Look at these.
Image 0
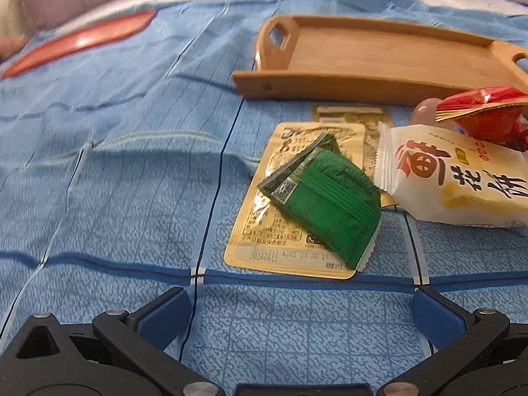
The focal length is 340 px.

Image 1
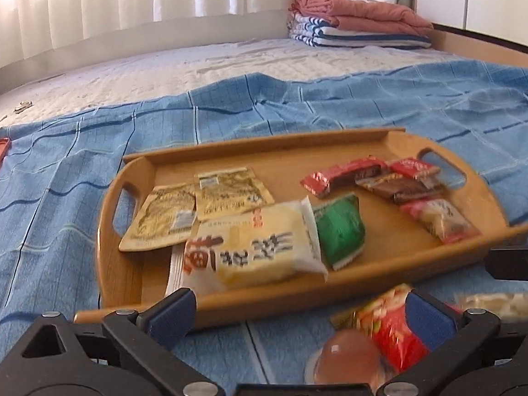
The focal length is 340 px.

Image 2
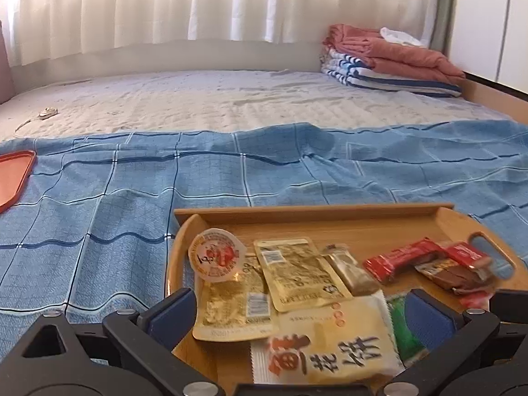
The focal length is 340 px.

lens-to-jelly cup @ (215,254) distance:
0.294 metres
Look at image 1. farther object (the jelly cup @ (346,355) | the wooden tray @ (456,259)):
The wooden tray
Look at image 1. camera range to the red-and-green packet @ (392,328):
0.171 metres
